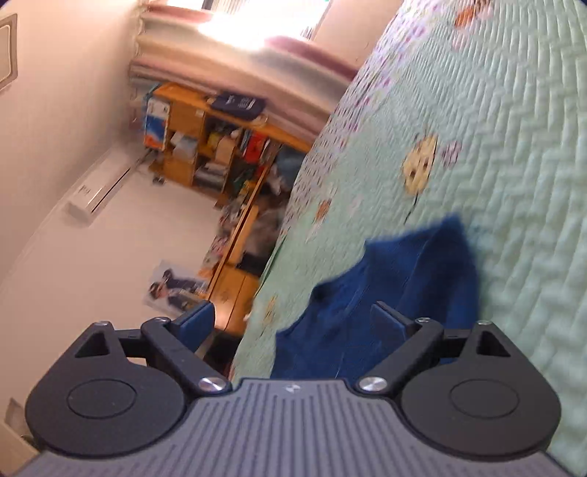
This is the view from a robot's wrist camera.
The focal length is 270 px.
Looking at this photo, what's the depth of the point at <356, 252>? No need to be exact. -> Around 15 in.
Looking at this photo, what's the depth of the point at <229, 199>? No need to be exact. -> Around 106 in.
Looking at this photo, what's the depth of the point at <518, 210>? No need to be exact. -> Around 6 in.
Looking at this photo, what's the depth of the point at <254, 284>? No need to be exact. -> Around 70 in.
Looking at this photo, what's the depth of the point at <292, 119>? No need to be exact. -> Around 88 in.
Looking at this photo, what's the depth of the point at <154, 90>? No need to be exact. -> Around 80 in.
